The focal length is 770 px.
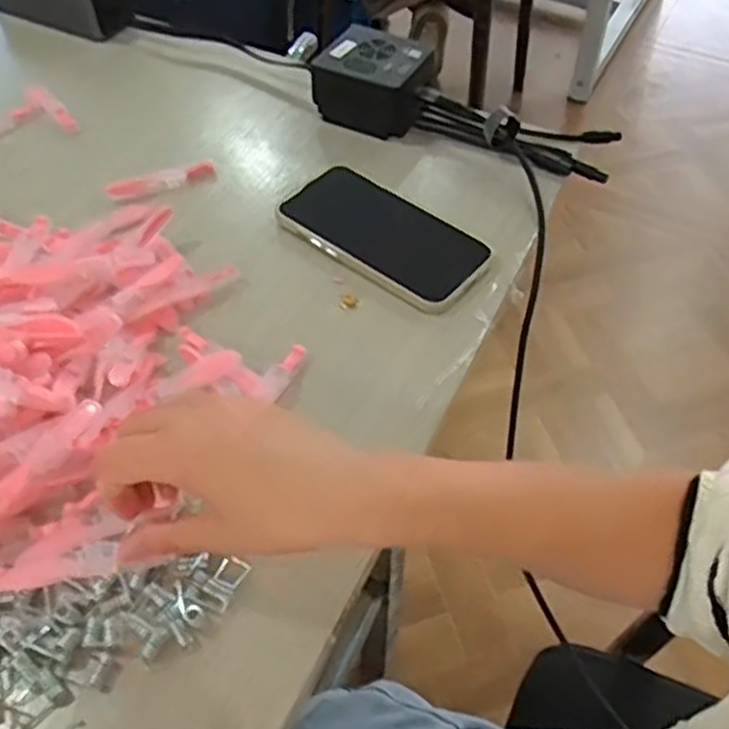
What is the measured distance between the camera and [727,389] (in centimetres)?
137.0

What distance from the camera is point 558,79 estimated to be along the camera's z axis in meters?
1.906

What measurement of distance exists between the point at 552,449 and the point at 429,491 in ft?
3.301

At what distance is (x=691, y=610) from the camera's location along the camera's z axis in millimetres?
346

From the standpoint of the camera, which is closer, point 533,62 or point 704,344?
point 704,344

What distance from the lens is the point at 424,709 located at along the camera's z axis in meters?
0.434

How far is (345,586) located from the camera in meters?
0.383

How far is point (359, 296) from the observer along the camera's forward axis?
0.499m

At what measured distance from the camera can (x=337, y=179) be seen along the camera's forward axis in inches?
21.95

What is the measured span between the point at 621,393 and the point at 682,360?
15.2cm

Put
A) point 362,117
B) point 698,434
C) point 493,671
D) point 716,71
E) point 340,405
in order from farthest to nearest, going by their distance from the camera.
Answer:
point 716,71, point 698,434, point 493,671, point 362,117, point 340,405

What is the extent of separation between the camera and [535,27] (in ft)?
6.388

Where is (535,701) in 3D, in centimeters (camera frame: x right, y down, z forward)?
(14.5, 28.3, 64.1)

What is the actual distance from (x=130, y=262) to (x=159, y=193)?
94 mm

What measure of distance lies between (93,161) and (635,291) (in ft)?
3.732

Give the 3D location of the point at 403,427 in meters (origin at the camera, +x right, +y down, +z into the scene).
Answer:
(0.023, 0.036, 0.441)

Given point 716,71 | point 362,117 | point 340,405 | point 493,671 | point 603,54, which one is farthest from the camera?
point 716,71

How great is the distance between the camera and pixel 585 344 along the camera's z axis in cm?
140.1

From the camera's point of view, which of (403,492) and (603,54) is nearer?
(403,492)

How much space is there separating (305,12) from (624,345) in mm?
968

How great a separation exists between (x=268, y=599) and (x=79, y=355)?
17.7 cm

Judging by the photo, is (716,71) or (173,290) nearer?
(173,290)

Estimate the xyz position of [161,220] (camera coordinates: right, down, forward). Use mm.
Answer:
(-132, -95, 512)
